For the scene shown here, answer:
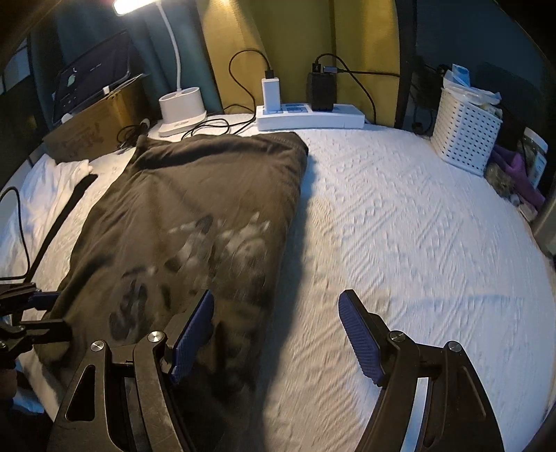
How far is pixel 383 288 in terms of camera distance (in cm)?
14.6

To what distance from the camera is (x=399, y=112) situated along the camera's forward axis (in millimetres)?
296

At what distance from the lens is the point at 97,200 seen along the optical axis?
9.69 inches

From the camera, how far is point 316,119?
0.311 metres

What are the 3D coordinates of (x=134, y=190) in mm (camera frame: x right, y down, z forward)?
(-173, -58, 215)

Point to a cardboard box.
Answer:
(93, 125)

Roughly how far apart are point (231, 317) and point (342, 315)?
2.51 inches

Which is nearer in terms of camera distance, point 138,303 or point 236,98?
point 138,303

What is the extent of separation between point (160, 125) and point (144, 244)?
1.323ft

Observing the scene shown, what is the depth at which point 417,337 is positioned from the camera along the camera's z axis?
0.118 meters

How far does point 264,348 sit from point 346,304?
6.2 centimetres

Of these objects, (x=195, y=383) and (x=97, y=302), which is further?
(x=97, y=302)

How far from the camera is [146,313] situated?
11.4 centimetres

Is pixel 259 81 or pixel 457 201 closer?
pixel 457 201

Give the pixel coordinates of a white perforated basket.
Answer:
[465,135]

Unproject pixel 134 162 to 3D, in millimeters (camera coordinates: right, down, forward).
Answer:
(-202, -107, 242)

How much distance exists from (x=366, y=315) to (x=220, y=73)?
45.7 centimetres

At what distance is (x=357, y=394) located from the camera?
0.102 m

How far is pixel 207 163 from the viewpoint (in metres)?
0.241
